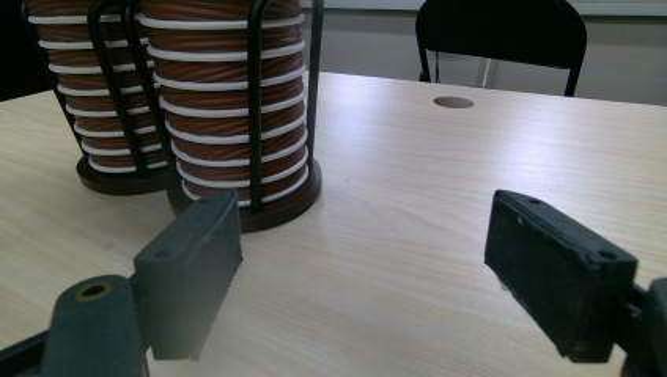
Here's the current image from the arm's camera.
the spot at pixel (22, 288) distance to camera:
17.5 centimeters
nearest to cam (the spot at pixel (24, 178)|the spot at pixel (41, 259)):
the spot at pixel (41, 259)
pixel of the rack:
(257, 101)
